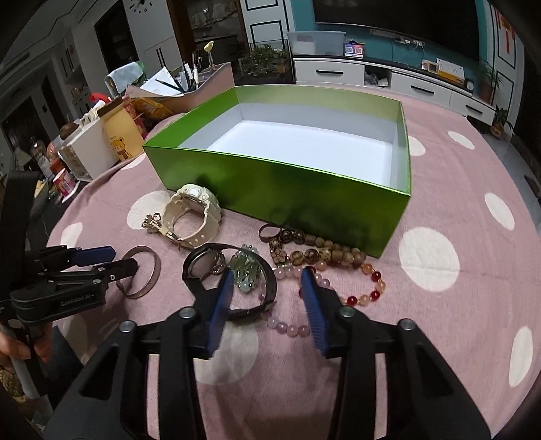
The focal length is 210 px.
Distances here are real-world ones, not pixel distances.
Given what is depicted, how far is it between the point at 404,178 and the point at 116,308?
27.8cm

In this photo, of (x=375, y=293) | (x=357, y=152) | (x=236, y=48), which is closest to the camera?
(x=375, y=293)

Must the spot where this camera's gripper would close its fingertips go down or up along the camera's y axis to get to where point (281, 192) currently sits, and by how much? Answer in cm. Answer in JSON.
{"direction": "up", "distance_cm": 5.7}

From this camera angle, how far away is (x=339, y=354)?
6.3 centimetres

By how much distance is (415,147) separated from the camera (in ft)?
0.825

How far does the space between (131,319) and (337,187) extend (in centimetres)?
20.7

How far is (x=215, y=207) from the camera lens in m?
0.194

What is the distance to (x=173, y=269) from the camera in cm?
18.0

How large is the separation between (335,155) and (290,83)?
1.881m

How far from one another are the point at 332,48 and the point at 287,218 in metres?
1.814

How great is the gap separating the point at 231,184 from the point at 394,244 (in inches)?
6.19

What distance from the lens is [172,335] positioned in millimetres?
62

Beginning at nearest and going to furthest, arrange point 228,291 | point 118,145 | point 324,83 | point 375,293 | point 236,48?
1. point 228,291
2. point 375,293
3. point 118,145
4. point 324,83
5. point 236,48

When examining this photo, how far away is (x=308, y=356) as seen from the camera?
119mm

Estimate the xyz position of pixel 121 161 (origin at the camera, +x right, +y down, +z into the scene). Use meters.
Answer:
(-0.323, -0.129, 0.364)

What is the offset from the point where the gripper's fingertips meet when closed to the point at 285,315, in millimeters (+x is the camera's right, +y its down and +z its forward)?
(12, 34, 12)

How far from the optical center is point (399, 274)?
0.143m

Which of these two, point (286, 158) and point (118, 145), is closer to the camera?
point (286, 158)

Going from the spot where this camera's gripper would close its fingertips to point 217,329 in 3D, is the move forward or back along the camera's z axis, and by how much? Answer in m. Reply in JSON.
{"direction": "back", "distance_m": 0.049}

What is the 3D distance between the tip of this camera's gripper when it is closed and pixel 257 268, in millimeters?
35

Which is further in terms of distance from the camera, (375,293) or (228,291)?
(375,293)

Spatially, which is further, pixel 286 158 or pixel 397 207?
pixel 286 158

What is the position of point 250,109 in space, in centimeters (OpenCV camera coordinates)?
(-3.1, -19.7, 33.6)

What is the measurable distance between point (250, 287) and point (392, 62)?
2117mm

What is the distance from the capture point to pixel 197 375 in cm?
11.6

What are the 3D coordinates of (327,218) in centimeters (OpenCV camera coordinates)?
(4.5, -0.1, 15.1)

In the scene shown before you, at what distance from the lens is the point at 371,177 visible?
0.216 meters
